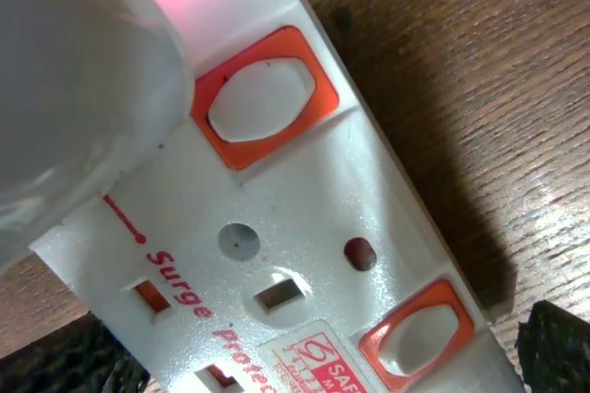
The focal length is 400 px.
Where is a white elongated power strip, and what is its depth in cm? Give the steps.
Pixel: (258, 264)
Edge pixels: (90, 307), (383, 139)
Size in pixels = √((383 - 90)² + (307 - 139)²) = 338 px
True size ≈ 6.4 cm
Distance = focal length × true size / size in pixels = 400 × 6.4 / 338 = 7.6 cm
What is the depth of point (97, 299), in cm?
7.5
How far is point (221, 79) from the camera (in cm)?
6.1
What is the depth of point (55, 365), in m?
0.065
